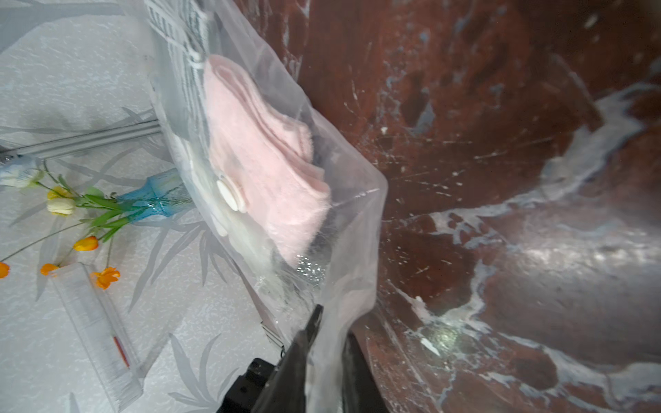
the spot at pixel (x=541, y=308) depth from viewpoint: 11.4 cm
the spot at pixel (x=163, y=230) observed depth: 74.6 cm
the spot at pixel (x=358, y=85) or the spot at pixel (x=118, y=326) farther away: the spot at pixel (x=118, y=326)
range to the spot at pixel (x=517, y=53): 8.6 cm
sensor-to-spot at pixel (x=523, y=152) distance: 9.6 cm
